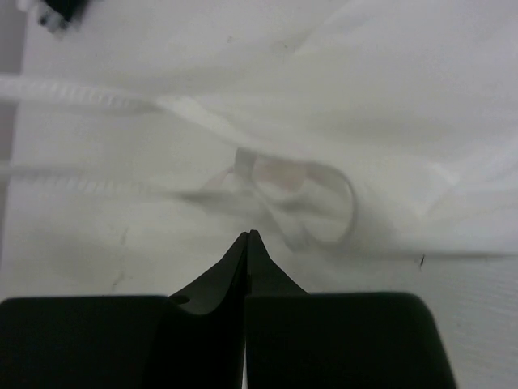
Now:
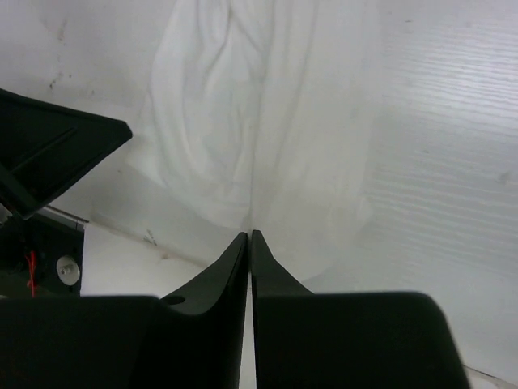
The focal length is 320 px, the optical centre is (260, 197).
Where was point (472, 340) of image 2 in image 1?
out of view
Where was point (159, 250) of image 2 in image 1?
out of view
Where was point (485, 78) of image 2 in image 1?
out of view
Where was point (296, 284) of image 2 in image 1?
on the gripper
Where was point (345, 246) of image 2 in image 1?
out of view
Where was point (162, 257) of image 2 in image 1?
out of view
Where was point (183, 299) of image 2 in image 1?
on the gripper
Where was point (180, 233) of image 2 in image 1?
out of view
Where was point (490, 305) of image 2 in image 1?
out of view
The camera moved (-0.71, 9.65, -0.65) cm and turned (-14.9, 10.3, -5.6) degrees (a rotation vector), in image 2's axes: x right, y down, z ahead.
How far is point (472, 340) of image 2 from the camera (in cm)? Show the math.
Same point in image 1: out of view, so can't triangulate
Estimated depth ≈ 19.0 cm
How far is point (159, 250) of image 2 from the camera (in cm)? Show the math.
Same point in image 1: out of view, so can't triangulate
Estimated depth ≈ 26.6 cm
